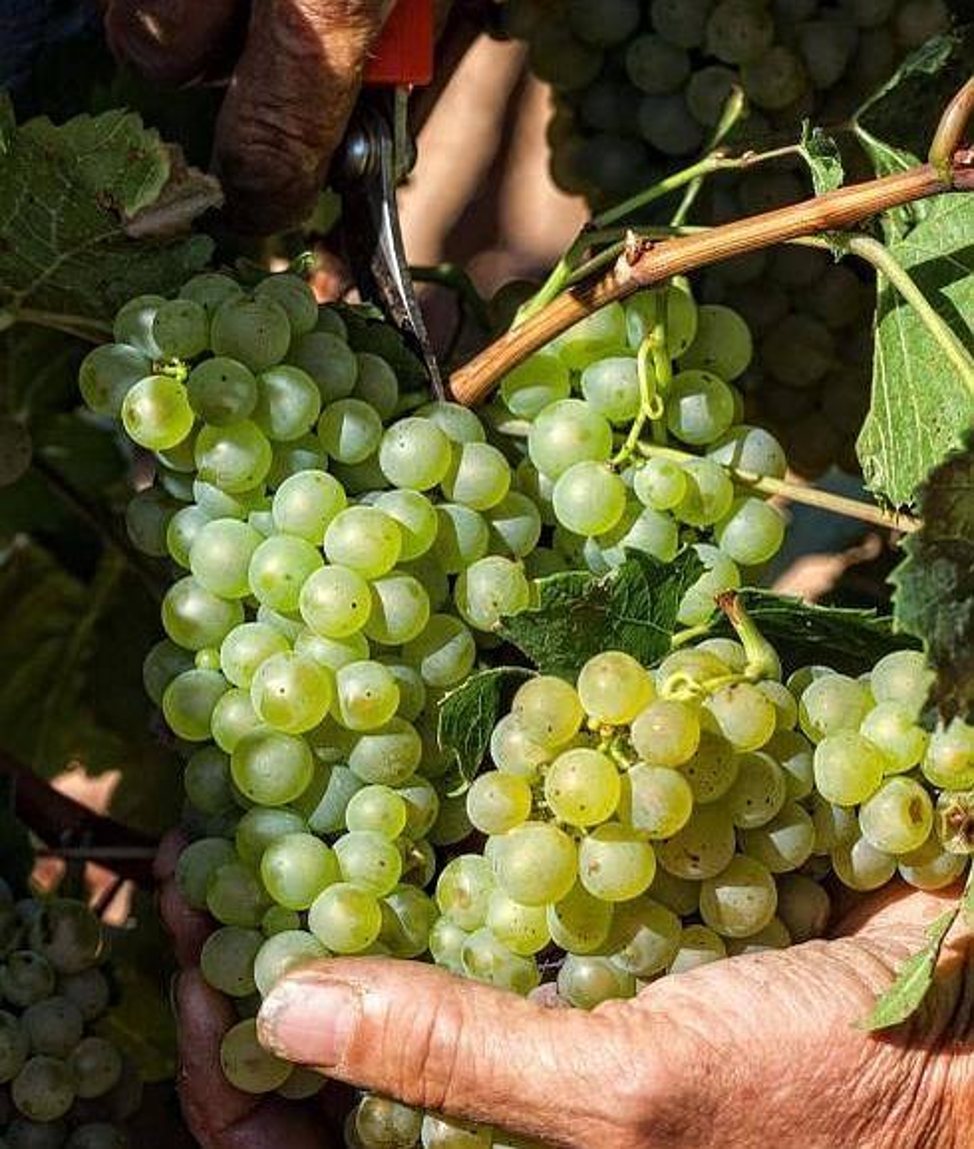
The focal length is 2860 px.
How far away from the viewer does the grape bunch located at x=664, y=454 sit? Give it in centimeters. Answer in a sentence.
The grape bunch located at x=664, y=454 is at a depth of 55 centimeters.
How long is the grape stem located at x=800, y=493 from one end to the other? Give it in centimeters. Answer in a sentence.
Along its longest axis, the grape stem located at x=800, y=493 measures 6 centimeters.
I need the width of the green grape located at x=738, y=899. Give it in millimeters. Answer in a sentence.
The physical width of the green grape located at x=738, y=899 comes out to 14 millimeters.
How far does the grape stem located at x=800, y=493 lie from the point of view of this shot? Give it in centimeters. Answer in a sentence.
Seen from the camera, the grape stem located at x=800, y=493 lies at a depth of 54 centimeters.
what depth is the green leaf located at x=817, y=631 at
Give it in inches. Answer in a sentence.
Seen from the camera, the green leaf located at x=817, y=631 lies at a depth of 21 inches.
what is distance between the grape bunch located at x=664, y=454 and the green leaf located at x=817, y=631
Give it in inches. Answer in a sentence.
The vector from the grape bunch located at x=664, y=454 to the green leaf located at x=817, y=631 has a length of 2 inches.
